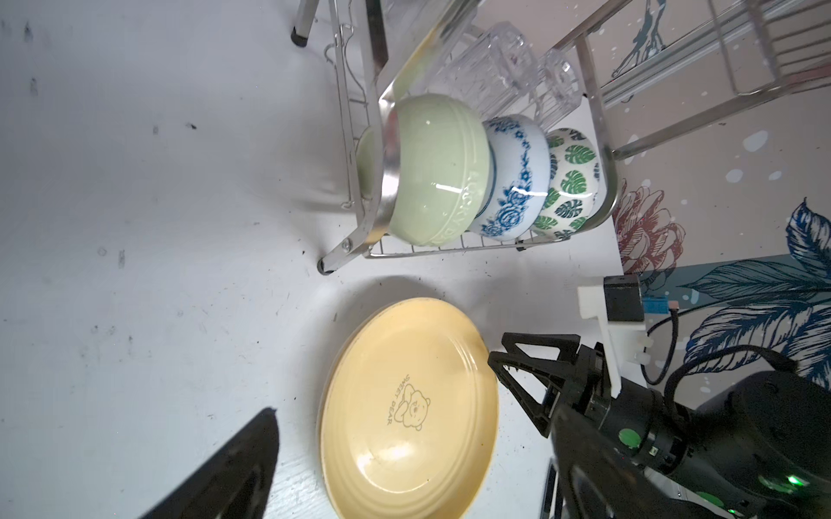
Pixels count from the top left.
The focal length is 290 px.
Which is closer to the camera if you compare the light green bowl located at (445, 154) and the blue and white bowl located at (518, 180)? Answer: The light green bowl
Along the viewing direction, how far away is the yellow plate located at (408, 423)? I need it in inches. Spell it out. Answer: Eleven inches
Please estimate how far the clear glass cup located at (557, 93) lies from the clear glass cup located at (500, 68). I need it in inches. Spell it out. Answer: Four inches
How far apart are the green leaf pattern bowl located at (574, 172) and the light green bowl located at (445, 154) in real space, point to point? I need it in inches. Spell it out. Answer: Seven inches
